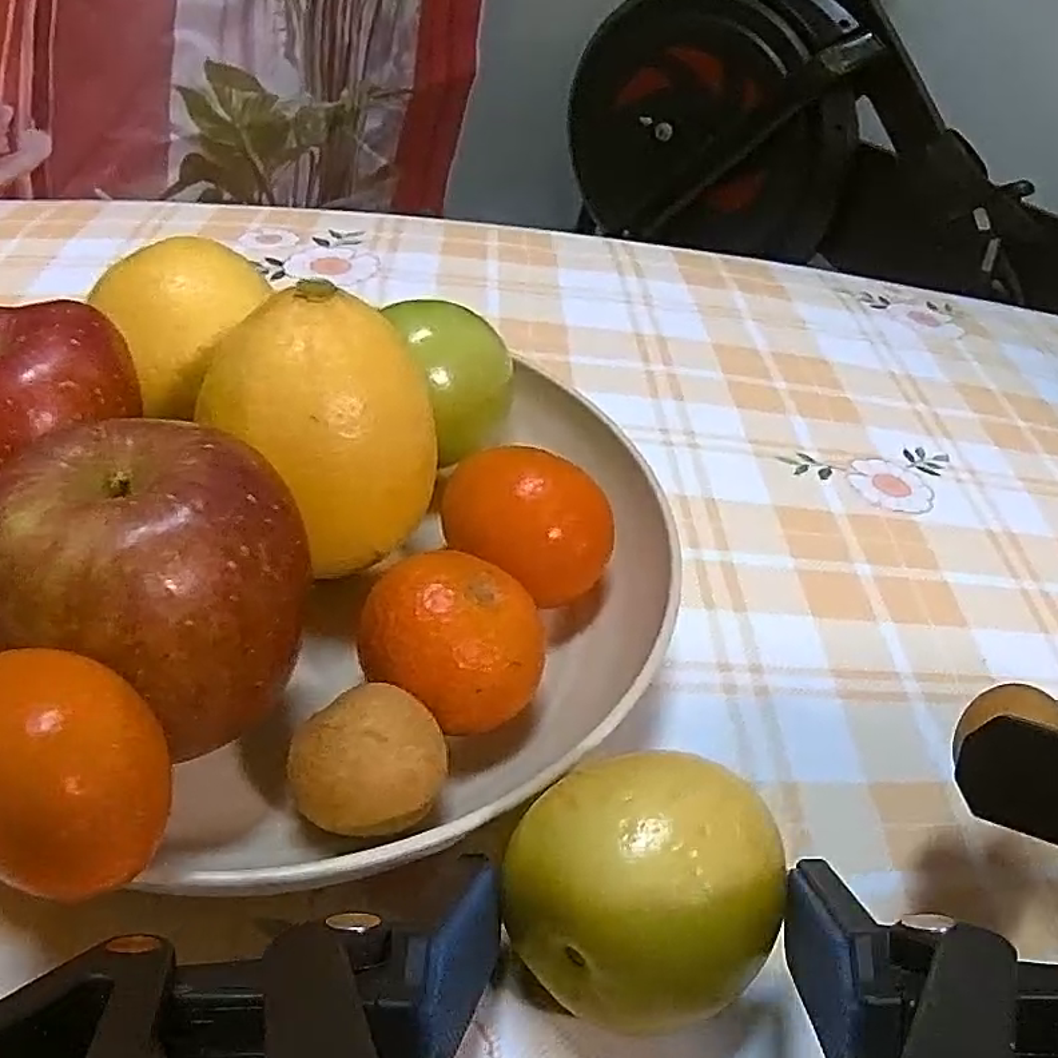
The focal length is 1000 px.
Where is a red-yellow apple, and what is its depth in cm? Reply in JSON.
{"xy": [148, 549], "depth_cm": 14.5}
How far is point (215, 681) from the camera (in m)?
0.15
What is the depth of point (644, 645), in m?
0.20
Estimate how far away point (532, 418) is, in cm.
27.0
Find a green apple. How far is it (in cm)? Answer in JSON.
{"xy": [645, 868], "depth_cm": 14.1}
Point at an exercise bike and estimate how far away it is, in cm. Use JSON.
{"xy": [712, 103], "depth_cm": 121.2}
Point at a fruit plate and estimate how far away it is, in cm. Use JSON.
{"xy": [238, 838], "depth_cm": 17.4}
